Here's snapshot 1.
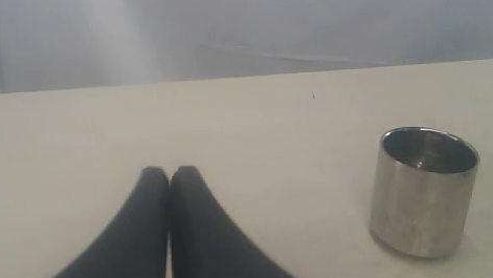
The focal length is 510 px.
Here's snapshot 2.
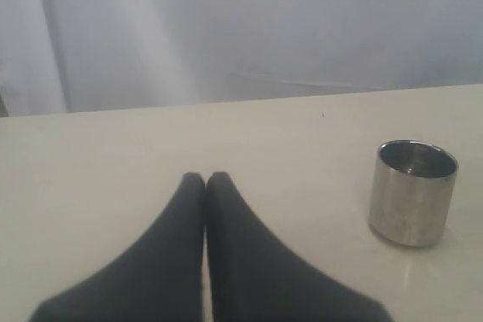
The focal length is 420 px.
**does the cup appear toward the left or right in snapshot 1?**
right

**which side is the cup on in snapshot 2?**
right

